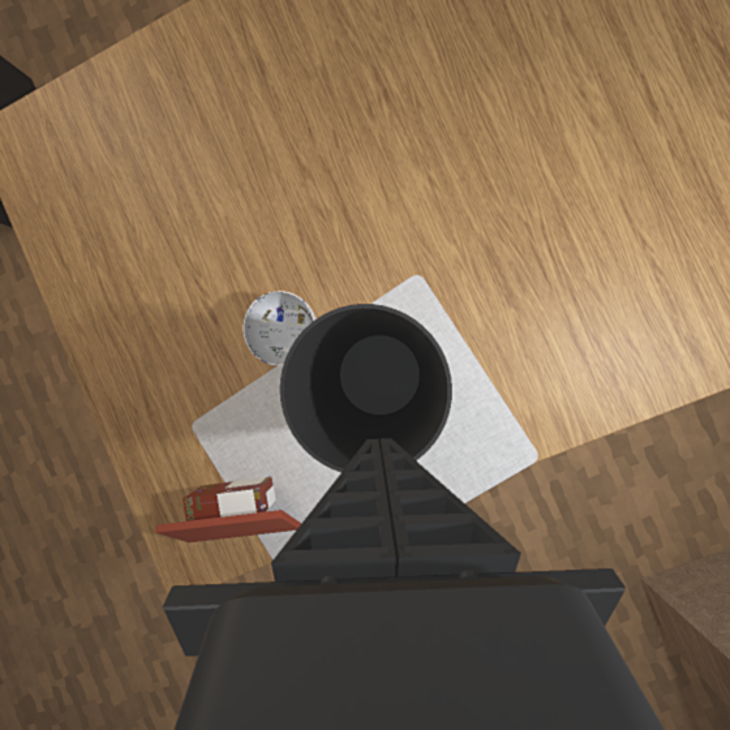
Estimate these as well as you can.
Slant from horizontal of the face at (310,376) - 88°
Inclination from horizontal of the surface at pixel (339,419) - 88°
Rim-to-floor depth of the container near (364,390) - 214 mm
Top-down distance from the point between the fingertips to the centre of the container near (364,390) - 24 mm
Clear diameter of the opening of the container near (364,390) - 125 mm
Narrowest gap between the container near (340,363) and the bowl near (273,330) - 32 mm
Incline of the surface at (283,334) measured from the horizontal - 0°
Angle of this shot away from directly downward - 6°
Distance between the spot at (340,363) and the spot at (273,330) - 108 mm
